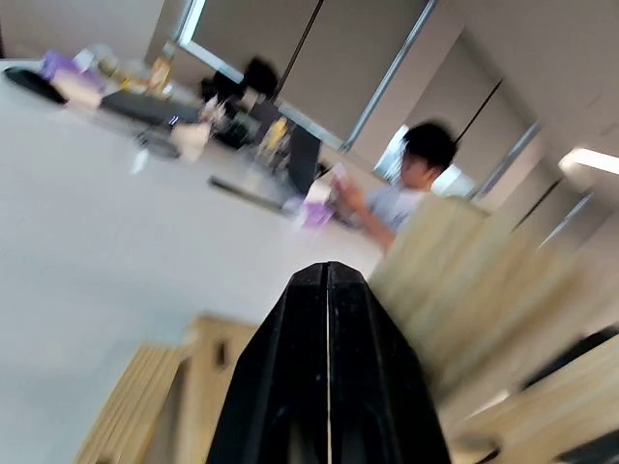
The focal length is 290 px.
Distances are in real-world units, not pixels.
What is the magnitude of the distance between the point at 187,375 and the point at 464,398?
0.716 feet

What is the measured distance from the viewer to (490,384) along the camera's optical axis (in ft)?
0.234

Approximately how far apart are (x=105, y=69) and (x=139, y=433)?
3.995 ft

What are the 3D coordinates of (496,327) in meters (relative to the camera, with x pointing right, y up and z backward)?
(0.041, -0.017, -0.068)

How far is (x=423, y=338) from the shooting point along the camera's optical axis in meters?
0.077

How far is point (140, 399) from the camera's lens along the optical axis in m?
0.196

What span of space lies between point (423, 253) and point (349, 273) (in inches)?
0.88

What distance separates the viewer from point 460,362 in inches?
2.83

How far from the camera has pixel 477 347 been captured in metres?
0.070

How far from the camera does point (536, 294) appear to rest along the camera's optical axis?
6.5cm

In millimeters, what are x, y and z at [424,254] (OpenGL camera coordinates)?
(31, -1, -86)

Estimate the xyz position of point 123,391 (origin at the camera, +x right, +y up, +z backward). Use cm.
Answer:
(-13.1, -9.3, -19.5)

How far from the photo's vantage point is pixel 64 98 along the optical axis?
0.615m

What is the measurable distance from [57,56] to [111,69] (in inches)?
15.19

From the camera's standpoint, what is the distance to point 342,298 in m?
0.071

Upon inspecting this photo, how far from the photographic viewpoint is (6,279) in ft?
0.762
